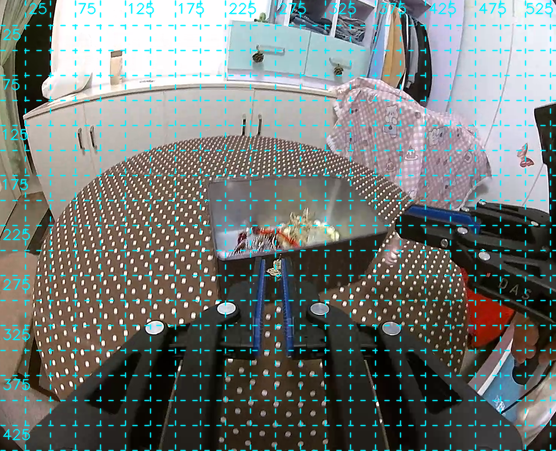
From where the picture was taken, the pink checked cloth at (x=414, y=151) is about 689mm away.
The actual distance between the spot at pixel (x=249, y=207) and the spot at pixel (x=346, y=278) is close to 118mm.
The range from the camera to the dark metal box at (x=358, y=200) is 218mm.
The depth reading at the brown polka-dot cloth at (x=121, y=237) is 212mm.
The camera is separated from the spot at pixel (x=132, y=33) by 738mm.
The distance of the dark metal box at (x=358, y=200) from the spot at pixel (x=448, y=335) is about 178mm.
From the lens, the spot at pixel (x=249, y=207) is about 232mm away.
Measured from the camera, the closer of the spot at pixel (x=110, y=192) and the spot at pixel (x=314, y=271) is the spot at pixel (x=314, y=271).
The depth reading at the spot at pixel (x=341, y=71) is 934mm.
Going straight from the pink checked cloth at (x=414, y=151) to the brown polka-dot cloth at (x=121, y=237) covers 856mm.
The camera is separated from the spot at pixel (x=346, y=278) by 206mm.
